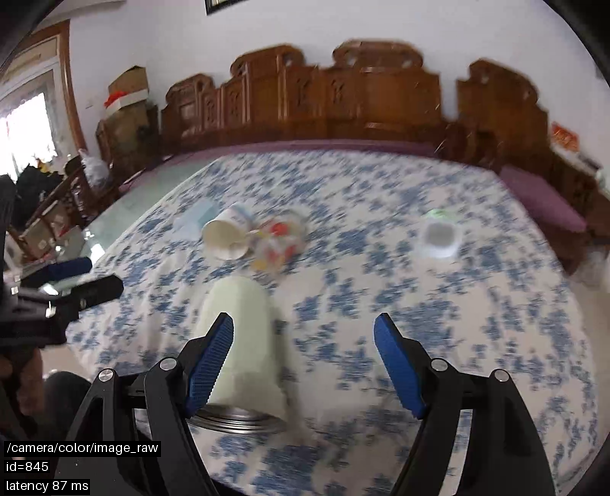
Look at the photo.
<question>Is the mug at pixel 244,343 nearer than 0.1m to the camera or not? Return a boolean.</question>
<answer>False</answer>
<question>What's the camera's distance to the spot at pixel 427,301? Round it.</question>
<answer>~0.25m</answer>
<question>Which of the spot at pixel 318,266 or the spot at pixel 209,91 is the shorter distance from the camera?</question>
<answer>The spot at pixel 318,266</answer>
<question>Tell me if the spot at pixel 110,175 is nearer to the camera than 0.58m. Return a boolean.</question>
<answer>False</answer>
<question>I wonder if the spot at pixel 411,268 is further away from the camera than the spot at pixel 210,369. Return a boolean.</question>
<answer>True</answer>
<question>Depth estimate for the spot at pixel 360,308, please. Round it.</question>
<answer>~0.26m</answer>
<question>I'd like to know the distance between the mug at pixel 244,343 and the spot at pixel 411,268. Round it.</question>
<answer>~0.23m</answer>
